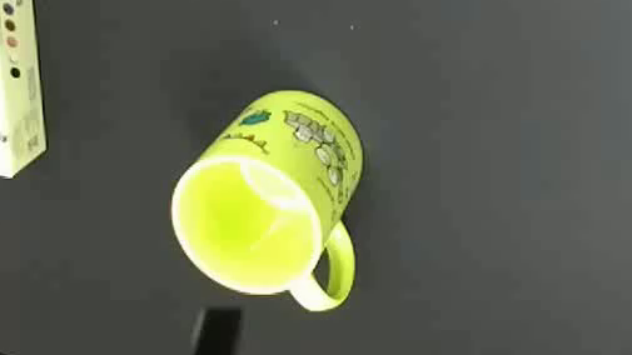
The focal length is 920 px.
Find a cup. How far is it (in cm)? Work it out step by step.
Pixel: (278, 231)
Edges: (258, 294), (274, 93)
Size in pixels = √((274 − 258)² + (294 − 93)²) = 202 px
True size ≈ 12.1 cm
Distance = focal length × true size ÷ size in pixels = 920 × 12.1 ÷ 202 = 55.1 cm
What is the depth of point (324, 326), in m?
0.646
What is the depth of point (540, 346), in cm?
60.4
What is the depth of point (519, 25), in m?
0.499
